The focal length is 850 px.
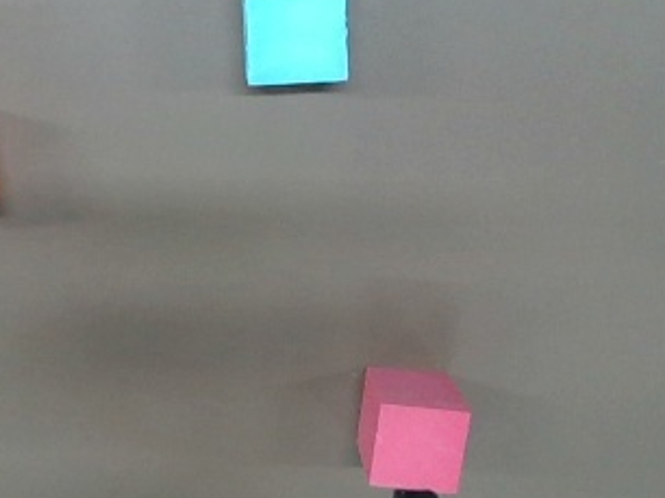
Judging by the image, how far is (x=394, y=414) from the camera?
1.822 ft

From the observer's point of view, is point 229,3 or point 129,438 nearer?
point 229,3

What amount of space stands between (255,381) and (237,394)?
16 millimetres

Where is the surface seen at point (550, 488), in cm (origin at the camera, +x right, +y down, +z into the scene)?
(15.4, 17.2, 65.2)

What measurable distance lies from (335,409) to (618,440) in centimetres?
20.3

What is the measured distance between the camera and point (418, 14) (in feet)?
1.797

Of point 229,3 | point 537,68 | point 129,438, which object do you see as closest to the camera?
point 229,3

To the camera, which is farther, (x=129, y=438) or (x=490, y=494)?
(x=490, y=494)

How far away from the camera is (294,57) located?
490 mm

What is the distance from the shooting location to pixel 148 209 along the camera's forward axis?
1.841 feet

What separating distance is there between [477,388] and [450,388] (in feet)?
0.120

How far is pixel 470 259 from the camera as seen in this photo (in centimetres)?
59.8

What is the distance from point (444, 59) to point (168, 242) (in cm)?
21.9

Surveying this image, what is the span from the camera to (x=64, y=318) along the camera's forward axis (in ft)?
1.886

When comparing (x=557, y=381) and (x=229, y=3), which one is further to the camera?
(x=557, y=381)

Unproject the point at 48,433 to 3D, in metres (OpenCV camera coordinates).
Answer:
(-0.206, 0.135, 0.597)

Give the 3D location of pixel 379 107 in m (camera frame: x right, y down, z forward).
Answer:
(0.029, -0.093, 0.561)

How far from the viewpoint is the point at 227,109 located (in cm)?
54.9

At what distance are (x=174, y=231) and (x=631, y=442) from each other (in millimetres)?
359

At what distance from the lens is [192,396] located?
602mm

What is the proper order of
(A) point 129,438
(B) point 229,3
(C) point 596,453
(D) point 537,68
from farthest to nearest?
(C) point 596,453
(A) point 129,438
(D) point 537,68
(B) point 229,3

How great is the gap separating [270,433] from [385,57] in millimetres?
276

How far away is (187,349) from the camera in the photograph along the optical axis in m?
0.592
